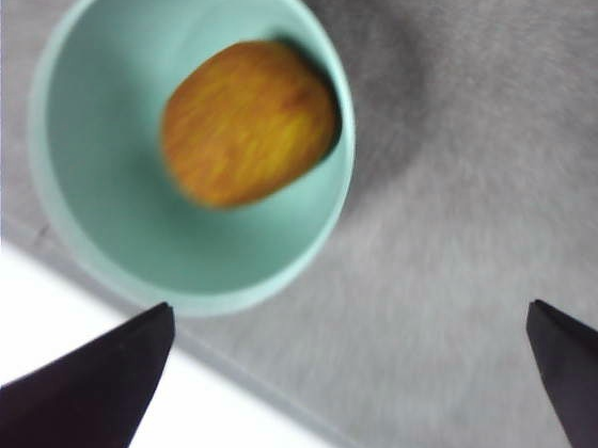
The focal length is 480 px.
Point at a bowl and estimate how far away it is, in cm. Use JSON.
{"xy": [107, 160], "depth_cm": 19.8}
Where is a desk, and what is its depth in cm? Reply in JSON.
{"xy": [513, 160], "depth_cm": 19.9}
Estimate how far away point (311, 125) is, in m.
0.18
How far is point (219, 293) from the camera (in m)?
0.18
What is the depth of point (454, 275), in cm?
21.1
